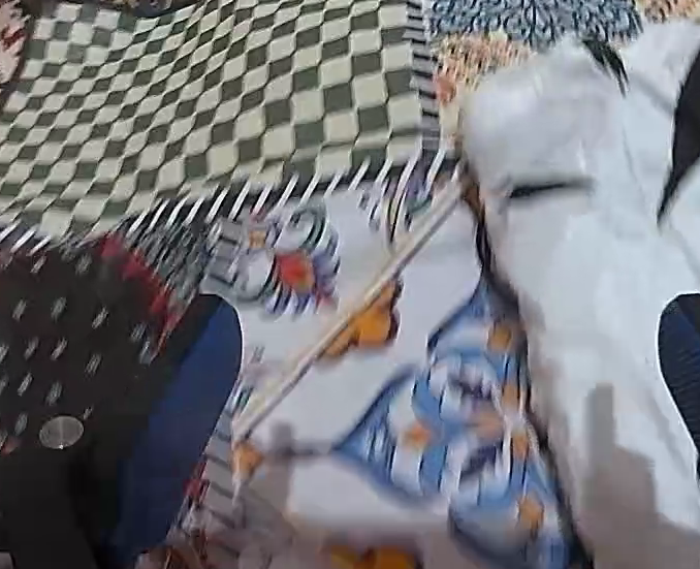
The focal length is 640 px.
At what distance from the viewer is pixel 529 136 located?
19.9cm

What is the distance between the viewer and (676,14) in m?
0.266

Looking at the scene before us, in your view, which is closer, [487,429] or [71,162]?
[487,429]

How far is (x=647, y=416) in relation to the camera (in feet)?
0.527

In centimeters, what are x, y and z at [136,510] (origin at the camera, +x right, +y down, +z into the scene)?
(-2.8, 3.1, 7.7)

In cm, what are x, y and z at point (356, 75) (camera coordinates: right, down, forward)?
(0.2, -9.3, 27.5)

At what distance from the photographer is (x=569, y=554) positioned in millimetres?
167

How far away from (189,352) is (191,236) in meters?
0.165

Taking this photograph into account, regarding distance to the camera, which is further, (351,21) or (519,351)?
(351,21)

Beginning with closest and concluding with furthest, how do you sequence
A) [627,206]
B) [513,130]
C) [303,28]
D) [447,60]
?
[627,206]
[513,130]
[447,60]
[303,28]

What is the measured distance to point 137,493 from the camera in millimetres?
79

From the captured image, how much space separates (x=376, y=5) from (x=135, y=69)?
16.2cm

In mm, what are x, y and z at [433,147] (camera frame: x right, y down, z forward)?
(32, -54, 243)

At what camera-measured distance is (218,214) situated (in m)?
0.259

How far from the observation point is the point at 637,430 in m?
0.161

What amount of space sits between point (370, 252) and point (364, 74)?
89 mm

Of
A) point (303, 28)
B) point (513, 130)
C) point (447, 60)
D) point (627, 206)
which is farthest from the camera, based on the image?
point (303, 28)

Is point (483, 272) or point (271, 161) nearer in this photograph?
point (483, 272)

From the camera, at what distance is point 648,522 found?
0.152 m

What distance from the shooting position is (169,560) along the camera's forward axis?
0.665ft

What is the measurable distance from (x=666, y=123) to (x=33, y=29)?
0.389 m

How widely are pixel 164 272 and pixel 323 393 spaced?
8.4 centimetres

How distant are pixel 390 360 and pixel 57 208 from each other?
191mm
